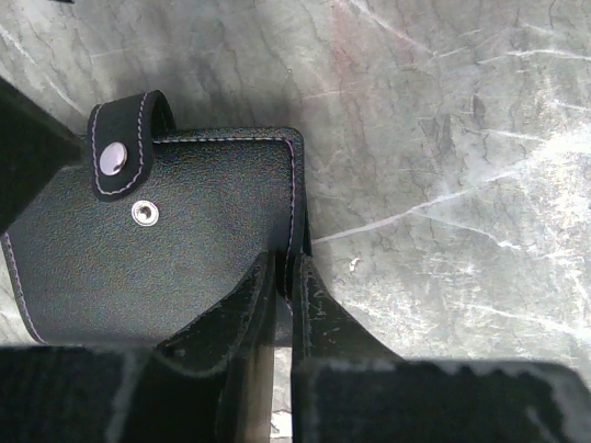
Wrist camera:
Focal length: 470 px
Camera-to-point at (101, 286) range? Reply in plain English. It's roughly 6.4 inches from the lens.
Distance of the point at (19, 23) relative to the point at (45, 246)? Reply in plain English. Just about 2.9 inches.
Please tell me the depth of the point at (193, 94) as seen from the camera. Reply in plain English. Estimated at 6.1 inches.
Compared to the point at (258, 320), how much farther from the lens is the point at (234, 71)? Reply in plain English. Approximately 2.2 inches.
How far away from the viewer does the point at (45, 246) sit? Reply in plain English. Roughly 6.3 inches from the viewpoint.
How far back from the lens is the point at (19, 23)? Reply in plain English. Maybe 6.1 inches.
